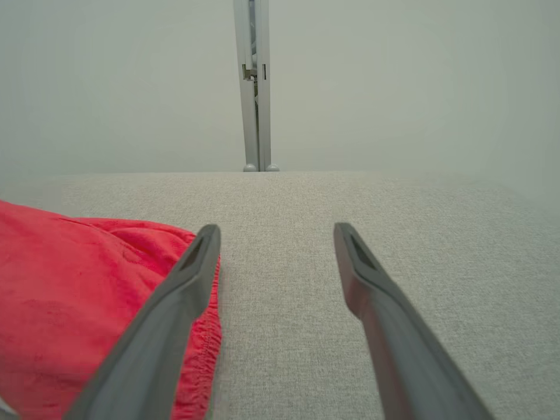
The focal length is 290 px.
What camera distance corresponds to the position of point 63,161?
33.26 inches

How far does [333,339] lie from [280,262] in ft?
0.29

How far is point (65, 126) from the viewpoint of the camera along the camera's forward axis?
78.8 centimetres

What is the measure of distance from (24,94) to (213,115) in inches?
21.00

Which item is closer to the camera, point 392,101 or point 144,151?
point 392,101

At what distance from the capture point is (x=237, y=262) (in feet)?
0.92

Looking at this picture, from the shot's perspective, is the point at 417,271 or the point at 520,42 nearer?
the point at 417,271

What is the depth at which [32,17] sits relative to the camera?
64.4 cm

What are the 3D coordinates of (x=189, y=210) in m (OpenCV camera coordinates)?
(-0.114, 0.001, 0.360)

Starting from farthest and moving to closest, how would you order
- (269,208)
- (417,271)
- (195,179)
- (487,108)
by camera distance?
(487,108), (195,179), (269,208), (417,271)

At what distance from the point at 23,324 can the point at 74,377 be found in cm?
4.3

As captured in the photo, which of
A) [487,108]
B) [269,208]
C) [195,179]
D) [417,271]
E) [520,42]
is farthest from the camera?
[487,108]

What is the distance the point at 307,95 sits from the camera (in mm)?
740

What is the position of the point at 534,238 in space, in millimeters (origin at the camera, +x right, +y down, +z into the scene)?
(288, 33, 330)

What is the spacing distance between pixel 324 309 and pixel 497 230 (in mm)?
247

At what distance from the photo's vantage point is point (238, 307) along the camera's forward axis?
237mm

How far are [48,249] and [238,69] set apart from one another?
0.65 m

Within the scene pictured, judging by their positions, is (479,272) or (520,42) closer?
(479,272)

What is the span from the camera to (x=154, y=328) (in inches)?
2.60

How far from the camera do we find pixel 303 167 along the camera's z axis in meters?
0.84

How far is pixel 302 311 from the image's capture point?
0.24 meters

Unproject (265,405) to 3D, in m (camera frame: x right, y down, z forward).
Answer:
(-0.009, 0.124, 0.181)

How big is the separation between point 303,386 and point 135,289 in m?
0.13
